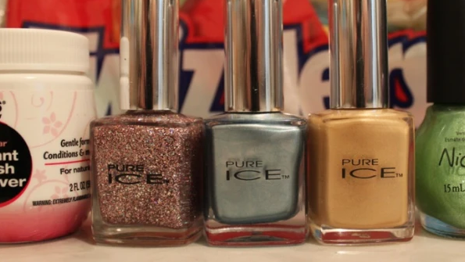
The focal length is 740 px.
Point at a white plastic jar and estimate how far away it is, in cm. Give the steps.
Pixel: (16, 134)
Endpoints: (12, 242), (19, 29)
Size in the image = √((19 - 12)² + (242 - 29)²) = 213 px
Real size ≈ 6.3 cm
Distance = focal length × real size / size in the image = 740 × 6.3 / 213 = 21.9 cm
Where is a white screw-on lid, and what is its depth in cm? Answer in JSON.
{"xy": [16, 51], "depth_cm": 22.1}
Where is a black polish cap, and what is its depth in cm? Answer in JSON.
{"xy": [457, 30], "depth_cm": 23.6}
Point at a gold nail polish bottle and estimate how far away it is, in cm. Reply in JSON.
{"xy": [361, 136], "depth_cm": 22.3}
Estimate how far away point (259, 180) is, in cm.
22.1
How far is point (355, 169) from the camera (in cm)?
22.3
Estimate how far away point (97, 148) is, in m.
0.226
